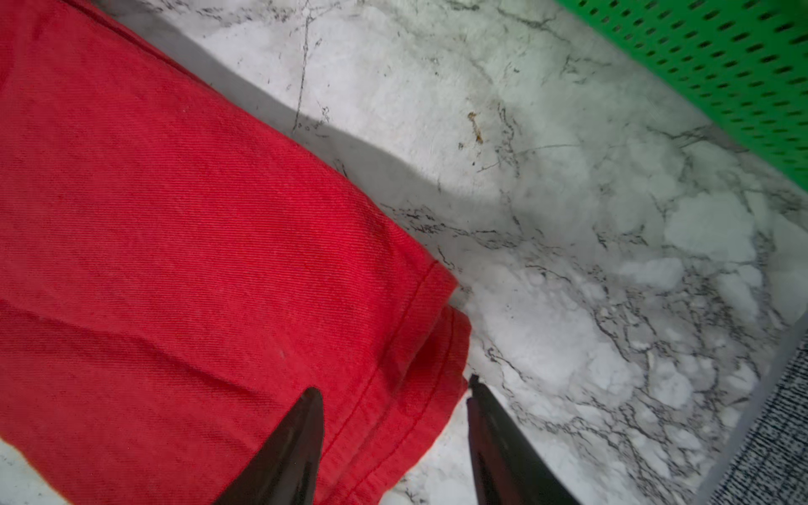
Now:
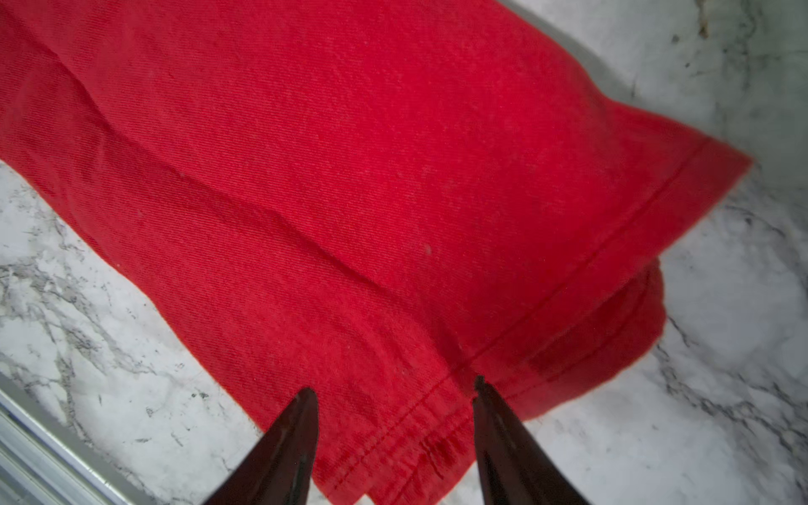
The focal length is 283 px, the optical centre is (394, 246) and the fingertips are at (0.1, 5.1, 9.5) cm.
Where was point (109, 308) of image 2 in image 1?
out of view
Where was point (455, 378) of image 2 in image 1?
[328, 457]
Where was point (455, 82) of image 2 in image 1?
[279, 212]
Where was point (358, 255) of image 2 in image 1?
[225, 366]
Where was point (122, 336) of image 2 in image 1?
out of view
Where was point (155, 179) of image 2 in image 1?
[11, 330]
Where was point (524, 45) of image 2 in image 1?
[322, 183]
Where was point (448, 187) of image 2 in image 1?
[285, 301]
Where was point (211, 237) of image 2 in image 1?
[76, 377]
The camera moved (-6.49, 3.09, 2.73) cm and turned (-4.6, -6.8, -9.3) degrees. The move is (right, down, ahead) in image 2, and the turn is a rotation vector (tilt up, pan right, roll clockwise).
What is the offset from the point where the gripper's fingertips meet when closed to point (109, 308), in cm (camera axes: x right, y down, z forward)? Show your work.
Match in image 1: out of view, so can't triangulate
Estimated depth: about 19.2 cm
Right of the camera: about -19.4 cm
Down from the camera: about 4.0 cm
Offset = (right, down, depth) - fingertips = (-19.4, 4.0, 19.2) - (0.1, 5.1, 9.5) = (-19.5, -1.1, 9.7) cm
If I closed now, would that point be between the fingertips? no
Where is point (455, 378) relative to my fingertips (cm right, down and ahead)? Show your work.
Match in image 1: (328, 457)
Lens distortion: small
With the camera's turn undone = (328, 457) rotated by (4.6, 6.8, 9.3) degrees = (336, 409)
Shift in x = 336 - 455 = -119 px
Pixels from centre = 336 - 394 = -58 px
Depth = (focal length * move right - pixels from centre * move ahead) / shift = (283 * (-6.49) - (-58) * 2.73) / (-119) = (-1836.67 - (-158.34)) / (-119) = -1678.33 / (-119) = 14.1 cm
Right of the camera: about 3.0 cm
Down from the camera: about 6.2 cm
Offset = (right, down, depth) - fingertips = (3.0, 6.2, 14.1) - (0.1, 5.1, 9.5) = (2.9, 1.1, 4.6) cm
If I closed now, would that point be between the fingertips? no
